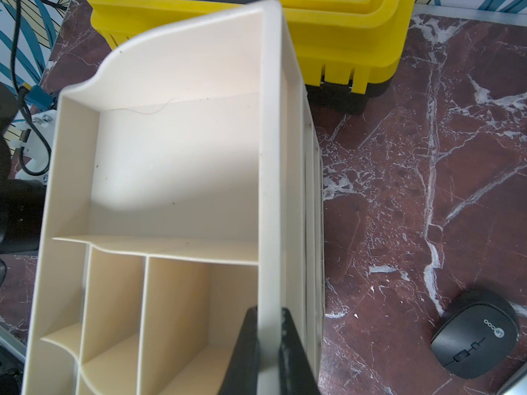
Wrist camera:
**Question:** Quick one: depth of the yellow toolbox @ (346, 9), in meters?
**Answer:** That's 0.20 m.

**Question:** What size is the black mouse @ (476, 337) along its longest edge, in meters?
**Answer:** Roughly 0.10 m.

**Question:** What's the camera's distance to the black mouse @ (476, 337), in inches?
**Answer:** That's 11 in.

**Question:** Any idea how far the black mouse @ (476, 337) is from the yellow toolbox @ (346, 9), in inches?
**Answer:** They're about 14 in apart.

